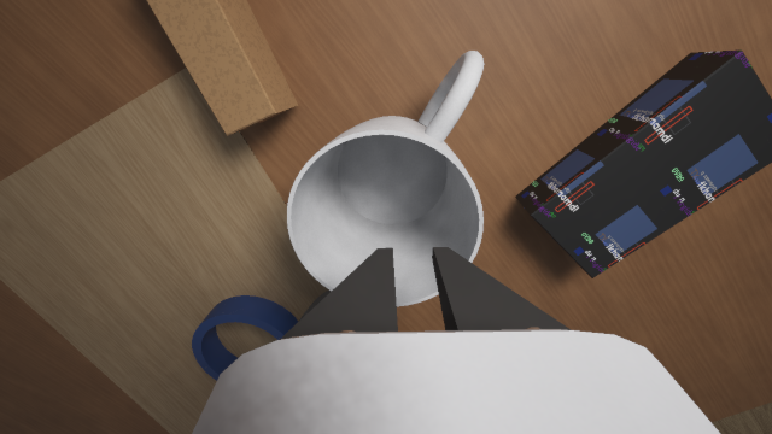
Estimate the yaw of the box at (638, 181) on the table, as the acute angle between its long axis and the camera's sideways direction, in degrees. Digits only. 47
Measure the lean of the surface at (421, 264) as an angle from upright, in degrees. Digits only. 3
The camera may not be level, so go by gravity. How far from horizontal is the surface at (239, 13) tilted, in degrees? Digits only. 90
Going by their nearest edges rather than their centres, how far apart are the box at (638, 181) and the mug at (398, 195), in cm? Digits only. 4.6
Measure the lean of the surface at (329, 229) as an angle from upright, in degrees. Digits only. 4
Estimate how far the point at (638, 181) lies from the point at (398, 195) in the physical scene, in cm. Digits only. 14.4
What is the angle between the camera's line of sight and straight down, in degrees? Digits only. 25
